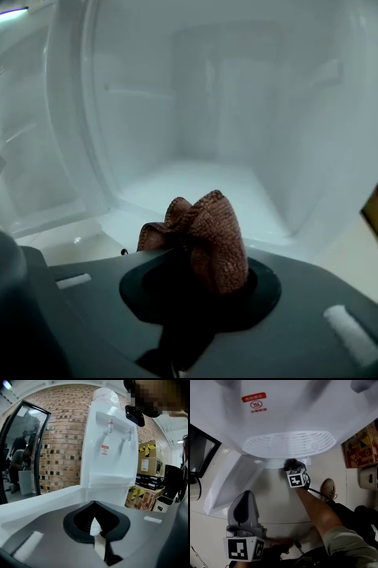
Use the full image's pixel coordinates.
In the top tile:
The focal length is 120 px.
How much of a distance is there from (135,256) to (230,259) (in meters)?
0.061

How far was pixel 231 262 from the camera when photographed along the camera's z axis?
0.203 ft

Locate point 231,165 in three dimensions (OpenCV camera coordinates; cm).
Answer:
(8.9, -4.9, 23.9)

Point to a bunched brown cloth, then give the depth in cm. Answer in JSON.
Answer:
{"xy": [207, 231], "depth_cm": 6.9}

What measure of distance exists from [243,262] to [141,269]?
0.060 metres

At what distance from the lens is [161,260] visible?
0.235 ft

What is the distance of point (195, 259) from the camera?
7.6 centimetres

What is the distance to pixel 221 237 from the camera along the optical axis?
0.067 meters

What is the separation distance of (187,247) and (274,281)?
0.059 meters

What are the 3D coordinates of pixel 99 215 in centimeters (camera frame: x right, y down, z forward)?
(-15.5, 4.5, 18.2)

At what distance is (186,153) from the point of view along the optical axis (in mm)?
262

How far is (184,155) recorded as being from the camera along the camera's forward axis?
0.869 feet

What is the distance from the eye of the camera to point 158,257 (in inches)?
2.91

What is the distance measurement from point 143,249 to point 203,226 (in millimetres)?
62

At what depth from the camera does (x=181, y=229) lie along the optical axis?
8.4 centimetres
